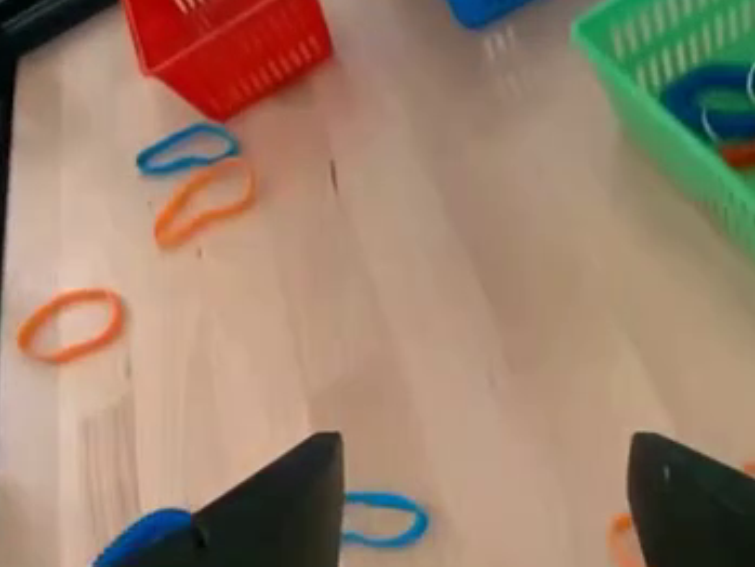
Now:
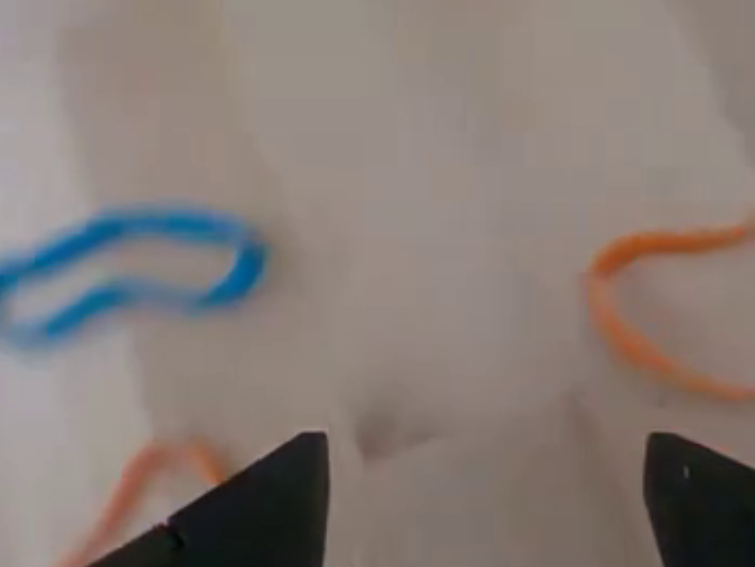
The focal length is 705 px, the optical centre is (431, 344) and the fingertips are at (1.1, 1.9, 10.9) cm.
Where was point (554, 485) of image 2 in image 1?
out of view
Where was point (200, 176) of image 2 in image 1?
[393, 472]
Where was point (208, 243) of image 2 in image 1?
[398, 510]
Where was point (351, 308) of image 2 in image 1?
[478, 548]
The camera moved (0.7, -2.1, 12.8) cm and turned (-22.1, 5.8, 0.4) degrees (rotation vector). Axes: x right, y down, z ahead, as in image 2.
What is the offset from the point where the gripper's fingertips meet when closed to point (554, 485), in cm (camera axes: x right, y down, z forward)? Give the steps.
Match in image 1: out of view, so can't triangulate
Estimated depth ≈ 13.9 cm
Right of the camera = (x - centre x) × depth / focal length = (554 - 431) × 13.9 / 705 = 2.4 cm
Down from the camera = (y - centre y) × depth / focal length = (485 - 344) × 13.9 / 705 = 2.8 cm
Offset = (right, down, depth) - fingertips = (2.4, 2.8, 13.9) - (1.1, 1.9, 10.9) = (1.3, 0.9, 3.0) cm
Is that point where the fingertips would close? no
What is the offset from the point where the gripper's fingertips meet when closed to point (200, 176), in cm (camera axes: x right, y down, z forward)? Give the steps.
Match in image 1: (393, 472)
Lens distortion: small
With the camera's turn undone = (393, 472) rotated by (22.1, -5.8, -0.4) degrees = (319, 197)
Shift in x = 319 - 200 = 119 px
Pixels from centre = 319 - 431 = -112 px
Depth = (focal length × move right - pixels from centre × move ahead) / shift = (705 × 0.7 - (-112) × 12.8) / 119 = (493.5 - (-1433.6)) / 119 = 1927.1 / 119 = 16.2 cm
Right of the camera = (x - centre x) × depth / focal length = (200 - 431) × 16.2 / 705 = -5.3 cm
Down from the camera = (y - centre y) × depth / focal length = (176 - 344) × 16.2 / 705 = -3.9 cm
Offset = (right, down, depth) - fingertips = (-5.3, -3.9, 16.2) - (1.1, 1.9, 10.9) = (-6.4, -5.8, 5.3) cm
Is that point where the fingertips would close? no
